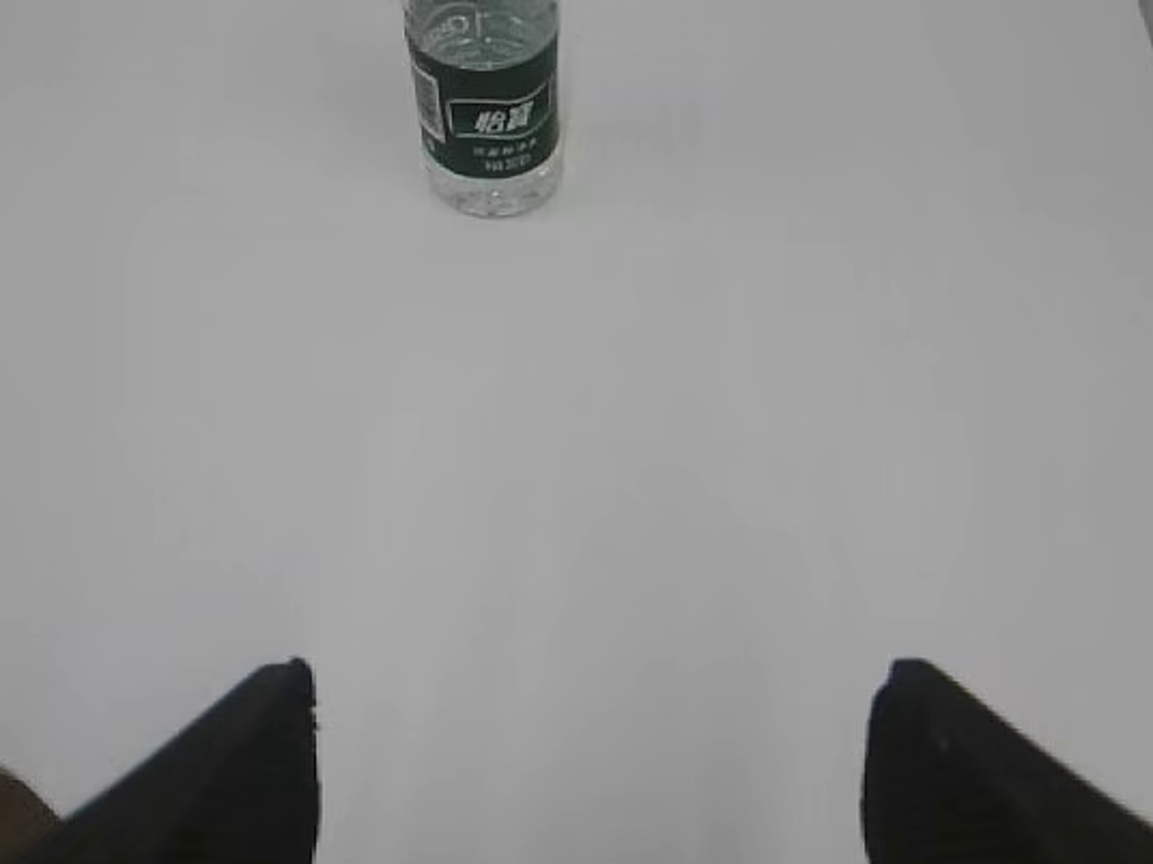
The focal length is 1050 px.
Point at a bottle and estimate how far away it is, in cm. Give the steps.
Position in the image: (485, 54)
Edge pixels: (419, 109), (555, 107)
Size in the image = sqrt((555 - 419)**2 + (109 - 107)**2) = 136 px
Real size ~ 5.3 cm
Depth = focal length * real size / size in the image = 1050 * 5.3 / 136 = 40.9 cm
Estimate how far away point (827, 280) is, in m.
0.450
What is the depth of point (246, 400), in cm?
40.1
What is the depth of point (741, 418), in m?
0.410
